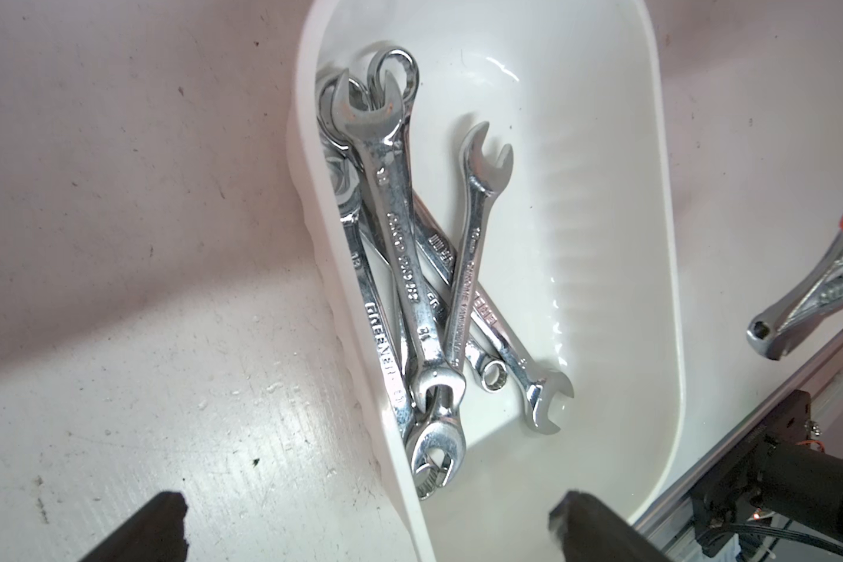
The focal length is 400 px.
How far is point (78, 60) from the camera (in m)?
0.14
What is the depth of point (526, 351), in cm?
23.4
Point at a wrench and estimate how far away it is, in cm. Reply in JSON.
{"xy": [369, 128], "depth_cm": 17.0}
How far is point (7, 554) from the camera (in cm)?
14.3
